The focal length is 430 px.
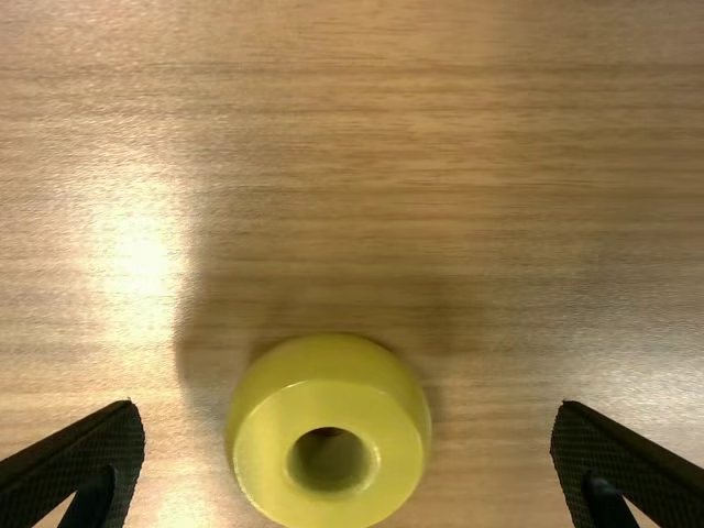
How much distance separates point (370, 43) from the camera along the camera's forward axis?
88 millimetres

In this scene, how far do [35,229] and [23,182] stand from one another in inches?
0.43

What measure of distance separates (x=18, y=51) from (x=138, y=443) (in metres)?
0.086

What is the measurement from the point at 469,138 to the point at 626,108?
35 millimetres

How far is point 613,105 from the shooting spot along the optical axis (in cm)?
9.3

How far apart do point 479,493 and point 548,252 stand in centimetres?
7.4

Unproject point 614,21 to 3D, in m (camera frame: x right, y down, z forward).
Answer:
(0.056, -0.051, 0.088)

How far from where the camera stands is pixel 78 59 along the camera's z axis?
0.087m

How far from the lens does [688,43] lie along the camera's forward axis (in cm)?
9.0

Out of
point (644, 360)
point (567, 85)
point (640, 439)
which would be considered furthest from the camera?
point (644, 360)

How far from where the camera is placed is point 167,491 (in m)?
0.121

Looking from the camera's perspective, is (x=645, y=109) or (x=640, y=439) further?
(x=645, y=109)

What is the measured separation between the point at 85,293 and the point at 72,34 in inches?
2.24

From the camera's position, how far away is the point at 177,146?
93 mm

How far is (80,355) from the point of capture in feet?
0.353

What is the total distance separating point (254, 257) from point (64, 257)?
45 millimetres

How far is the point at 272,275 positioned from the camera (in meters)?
0.103

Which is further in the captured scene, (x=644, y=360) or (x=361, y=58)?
(x=644, y=360)

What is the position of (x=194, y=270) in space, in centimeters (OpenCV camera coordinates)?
(-3.6, 0.1, 10.2)

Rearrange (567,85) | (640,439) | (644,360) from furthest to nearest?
(644,360) → (567,85) → (640,439)

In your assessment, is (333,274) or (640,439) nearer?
(640,439)

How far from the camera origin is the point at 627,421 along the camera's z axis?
118mm

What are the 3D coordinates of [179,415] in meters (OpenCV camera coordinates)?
(-0.044, 0.040, 0.114)
